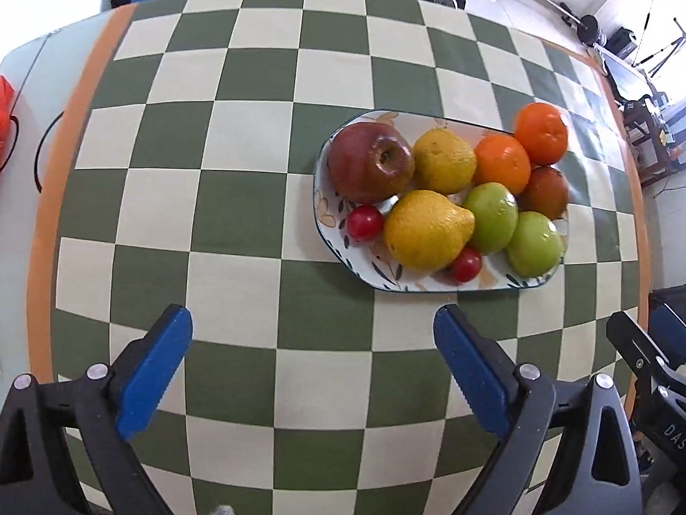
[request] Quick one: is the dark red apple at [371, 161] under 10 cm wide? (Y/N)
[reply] Y
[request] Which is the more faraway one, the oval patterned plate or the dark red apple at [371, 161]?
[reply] oval patterned plate
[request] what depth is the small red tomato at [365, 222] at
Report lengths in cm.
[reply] 22.3
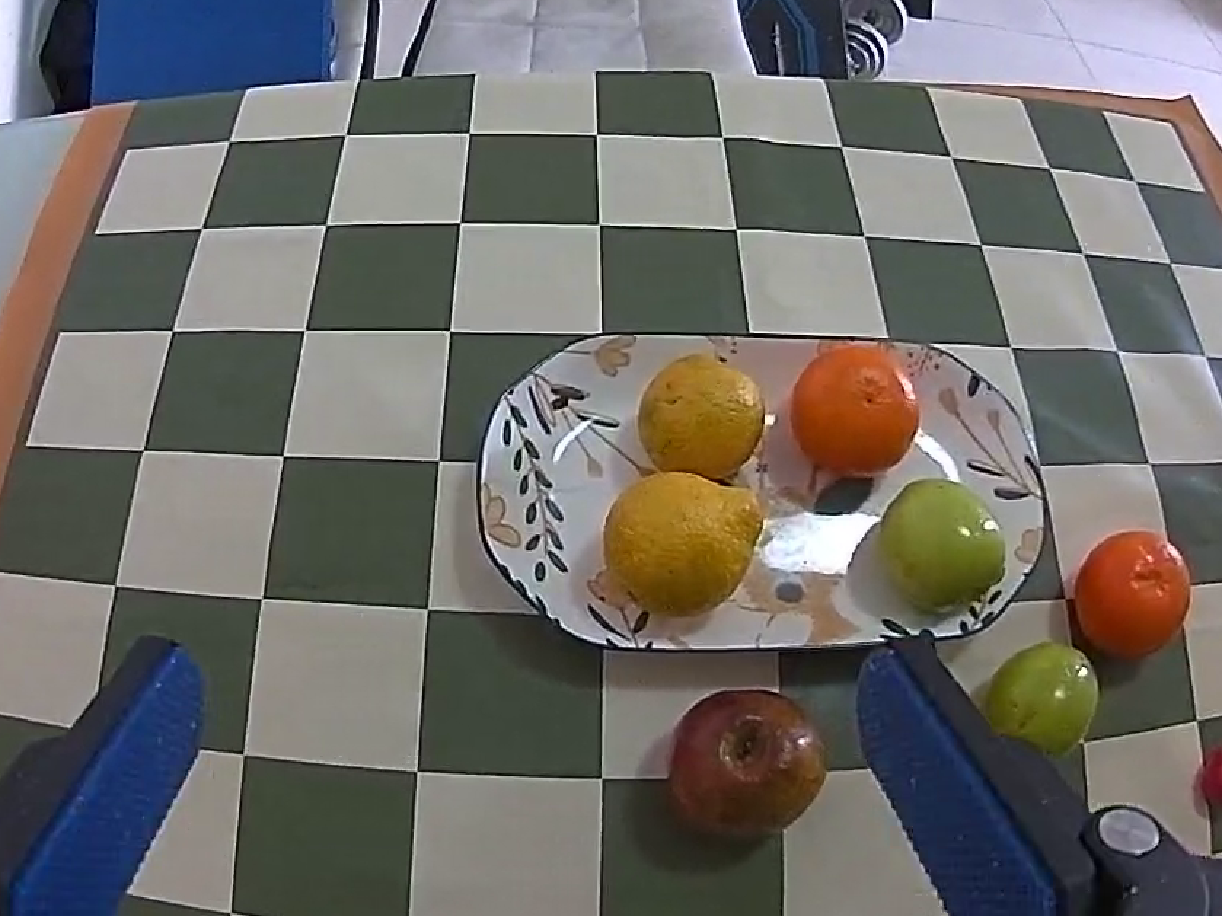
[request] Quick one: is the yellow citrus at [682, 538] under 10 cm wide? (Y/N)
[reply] Y
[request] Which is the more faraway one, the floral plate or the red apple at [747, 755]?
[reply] floral plate
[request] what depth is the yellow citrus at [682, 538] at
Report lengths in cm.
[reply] 33.7
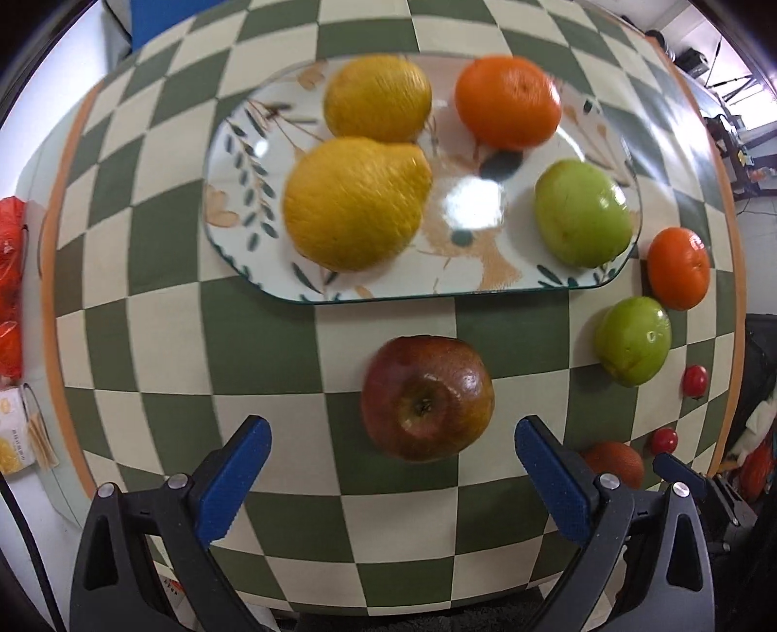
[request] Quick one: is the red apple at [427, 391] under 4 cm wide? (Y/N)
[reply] N
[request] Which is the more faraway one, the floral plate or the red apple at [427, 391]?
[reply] floral plate
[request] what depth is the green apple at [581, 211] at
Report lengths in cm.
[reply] 11.0
